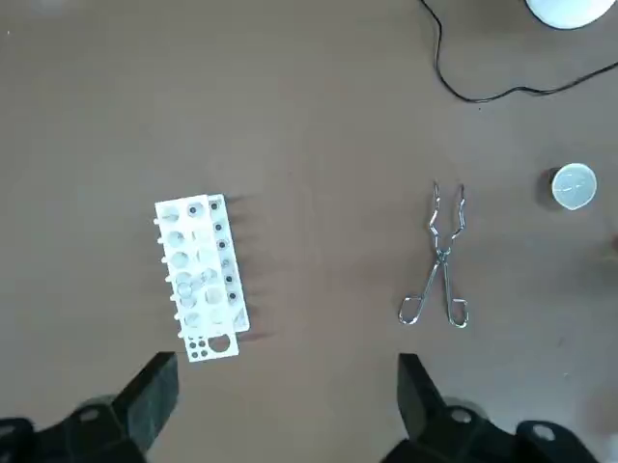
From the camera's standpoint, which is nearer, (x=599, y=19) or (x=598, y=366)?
(x=599, y=19)

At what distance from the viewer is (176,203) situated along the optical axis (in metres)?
0.487

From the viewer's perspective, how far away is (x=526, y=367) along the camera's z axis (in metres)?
0.612

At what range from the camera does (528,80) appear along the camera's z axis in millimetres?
554

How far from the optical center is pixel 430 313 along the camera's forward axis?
0.601 metres

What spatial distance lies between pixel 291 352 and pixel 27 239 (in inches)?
17.94

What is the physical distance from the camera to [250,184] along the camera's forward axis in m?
0.575

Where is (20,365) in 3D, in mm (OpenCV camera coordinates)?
(-479, 212, 614)

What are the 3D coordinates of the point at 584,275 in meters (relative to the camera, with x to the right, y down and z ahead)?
(0.437, 0.062, 0.592)

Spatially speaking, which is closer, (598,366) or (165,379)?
(165,379)

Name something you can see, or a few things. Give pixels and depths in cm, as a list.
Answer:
- white test-tube rack (202,277): 49.7 cm

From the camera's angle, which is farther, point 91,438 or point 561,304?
point 561,304

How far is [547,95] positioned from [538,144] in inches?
2.86

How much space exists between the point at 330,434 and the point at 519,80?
0.636 m

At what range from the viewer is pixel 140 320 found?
60.4 cm

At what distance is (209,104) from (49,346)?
47.2 cm

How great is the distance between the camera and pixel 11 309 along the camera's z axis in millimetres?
602

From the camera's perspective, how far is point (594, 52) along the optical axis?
0.548 metres
